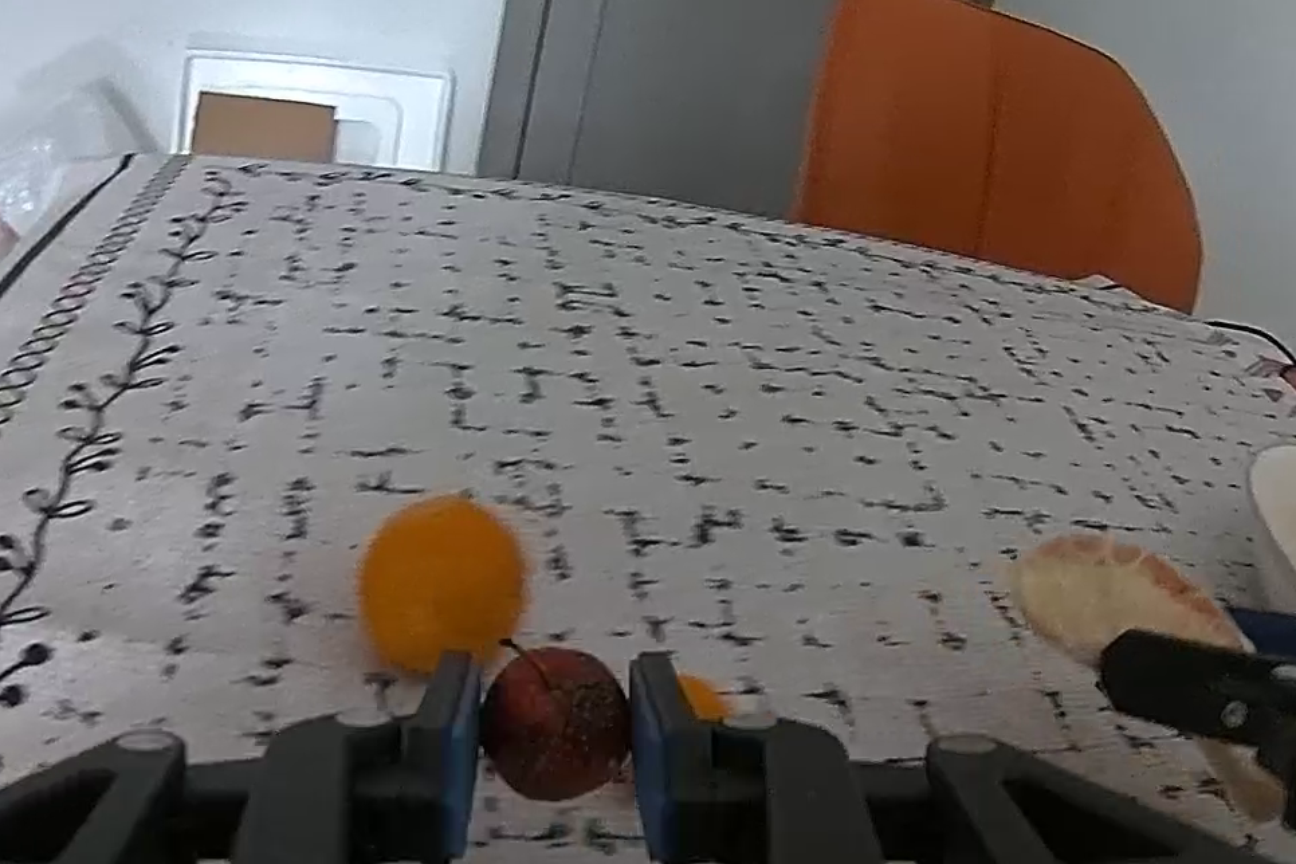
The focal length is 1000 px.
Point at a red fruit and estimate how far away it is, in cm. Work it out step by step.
Position in the image: (558, 709)
Opposite edges: (555, 648), (555, 801)
Size in the image = 801 - 648 = 153 px
Physical size ≈ 2.1 cm
Distance from the camera = focal length × physical size / size in the image = 1000 × 2.1 / 153 = 13.7 cm
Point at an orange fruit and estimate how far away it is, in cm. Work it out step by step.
Position in the image: (439, 564)
Opposite edges: (361, 608), (520, 555)
Size in the image = √((520 - 361)² + (608 - 555)²) = 168 px
Physical size ≈ 3.6 cm
Distance from the camera = focal length × physical size / size in the image = 1000 × 3.6 / 168 = 21.4 cm
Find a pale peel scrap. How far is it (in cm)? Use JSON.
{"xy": [1088, 588], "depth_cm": 20.3}
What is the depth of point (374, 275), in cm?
38.7
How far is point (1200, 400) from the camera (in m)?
0.47
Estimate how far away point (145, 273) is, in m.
0.35
